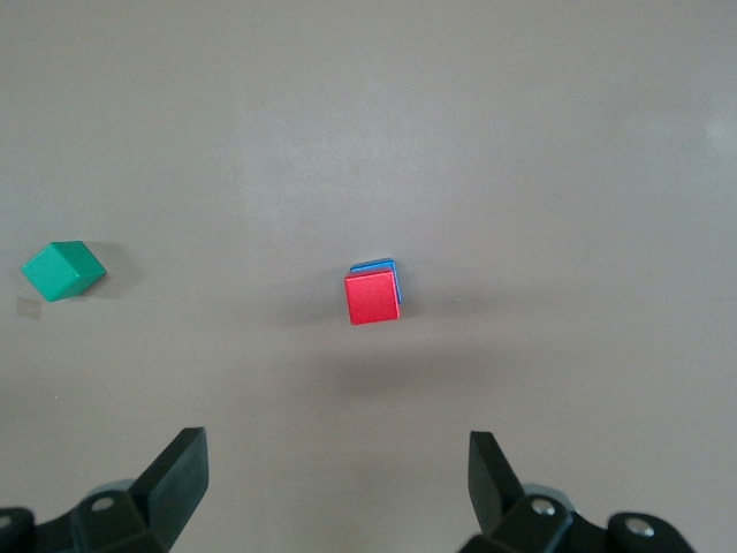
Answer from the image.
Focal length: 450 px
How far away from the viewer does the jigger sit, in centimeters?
not found
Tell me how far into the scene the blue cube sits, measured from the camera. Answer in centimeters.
roughly 49 centimetres
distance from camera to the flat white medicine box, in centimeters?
not found
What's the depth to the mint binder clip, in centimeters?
not visible
